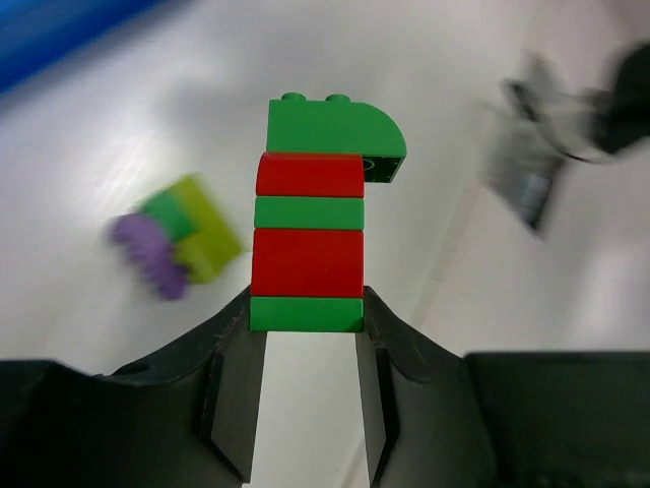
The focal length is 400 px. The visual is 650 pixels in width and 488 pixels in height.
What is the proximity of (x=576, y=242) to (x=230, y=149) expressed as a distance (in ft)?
1.594

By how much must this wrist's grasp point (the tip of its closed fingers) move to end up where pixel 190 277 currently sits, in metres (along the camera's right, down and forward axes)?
(-0.079, 0.002, 0.096)

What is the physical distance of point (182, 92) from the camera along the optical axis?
0.283 metres

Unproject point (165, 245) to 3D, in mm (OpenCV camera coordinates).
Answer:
(-101, 1, 246)

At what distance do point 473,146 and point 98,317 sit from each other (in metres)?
0.395

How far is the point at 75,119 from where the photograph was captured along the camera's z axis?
0.250 m

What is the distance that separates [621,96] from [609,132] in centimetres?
3.5

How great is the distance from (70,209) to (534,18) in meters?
0.572

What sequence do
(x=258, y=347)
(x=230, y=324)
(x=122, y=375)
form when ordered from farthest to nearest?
(x=258, y=347) > (x=230, y=324) > (x=122, y=375)

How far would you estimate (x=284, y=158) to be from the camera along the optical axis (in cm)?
12.1

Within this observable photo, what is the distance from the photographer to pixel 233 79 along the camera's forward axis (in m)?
0.303

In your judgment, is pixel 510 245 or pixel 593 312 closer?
pixel 510 245

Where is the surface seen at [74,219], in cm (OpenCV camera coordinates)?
(-15.9, -1.6, 24.8)

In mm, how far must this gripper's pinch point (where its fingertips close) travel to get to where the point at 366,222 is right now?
221

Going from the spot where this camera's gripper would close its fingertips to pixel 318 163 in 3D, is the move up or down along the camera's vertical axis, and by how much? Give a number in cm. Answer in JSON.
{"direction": "up", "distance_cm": 4.3}

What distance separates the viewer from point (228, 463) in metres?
0.088

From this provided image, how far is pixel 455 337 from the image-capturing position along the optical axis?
41.4 cm

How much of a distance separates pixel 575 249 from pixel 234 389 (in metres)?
0.575

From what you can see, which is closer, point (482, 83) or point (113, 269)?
point (113, 269)

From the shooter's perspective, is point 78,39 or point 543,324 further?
point 543,324

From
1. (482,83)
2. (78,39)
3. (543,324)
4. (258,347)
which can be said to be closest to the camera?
(258,347)

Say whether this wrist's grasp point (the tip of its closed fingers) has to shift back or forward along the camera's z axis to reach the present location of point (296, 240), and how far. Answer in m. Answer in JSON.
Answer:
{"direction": "back", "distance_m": 0.036}

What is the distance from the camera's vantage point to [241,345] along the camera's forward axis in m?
0.101

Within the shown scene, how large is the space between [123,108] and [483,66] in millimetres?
387

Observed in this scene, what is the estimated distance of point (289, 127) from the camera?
0.133 m

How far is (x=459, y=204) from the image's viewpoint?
1.405 feet

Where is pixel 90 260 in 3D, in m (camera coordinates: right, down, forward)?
(-0.151, 0.010, 0.251)
